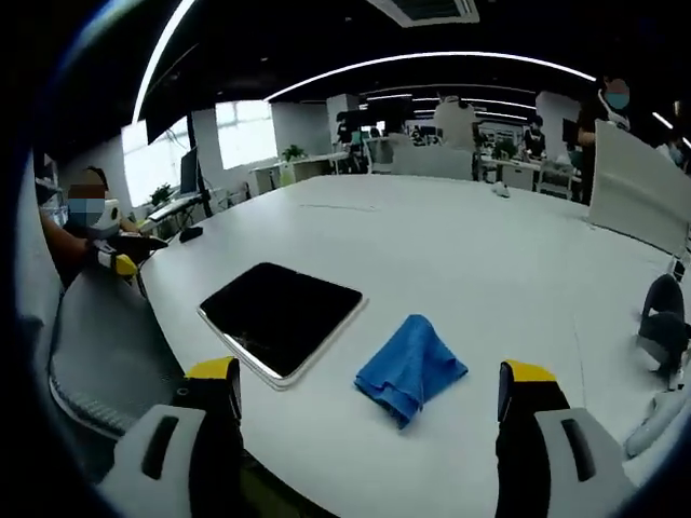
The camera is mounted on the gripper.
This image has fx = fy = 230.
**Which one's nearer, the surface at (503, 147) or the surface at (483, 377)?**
The surface at (483, 377)

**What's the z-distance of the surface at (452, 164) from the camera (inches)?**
Approx. 42.0 in

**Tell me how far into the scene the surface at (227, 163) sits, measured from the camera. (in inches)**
Approx. 165.1 in

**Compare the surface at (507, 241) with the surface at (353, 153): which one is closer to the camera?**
The surface at (507, 241)

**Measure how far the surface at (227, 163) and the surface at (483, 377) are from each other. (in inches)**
Approx. 220.5 in

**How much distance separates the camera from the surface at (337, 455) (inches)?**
Approx. 5.1 in

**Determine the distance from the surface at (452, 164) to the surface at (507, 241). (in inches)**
Approx. 32.6 in

